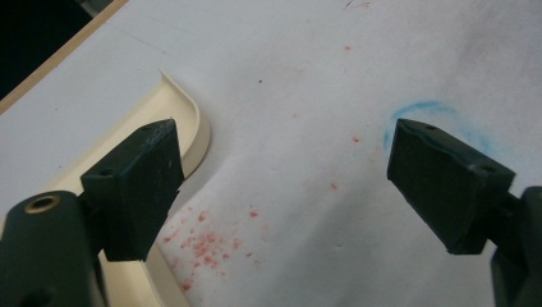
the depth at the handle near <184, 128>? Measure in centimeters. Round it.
The depth is 20 cm.
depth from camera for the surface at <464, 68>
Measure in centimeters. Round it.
15 cm.
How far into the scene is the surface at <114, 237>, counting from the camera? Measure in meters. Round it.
Roughly 0.07 m.
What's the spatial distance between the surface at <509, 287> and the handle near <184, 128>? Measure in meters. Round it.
I'd say 0.18 m.
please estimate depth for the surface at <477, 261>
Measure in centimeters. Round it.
That's 11 cm.
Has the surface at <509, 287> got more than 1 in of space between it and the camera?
yes
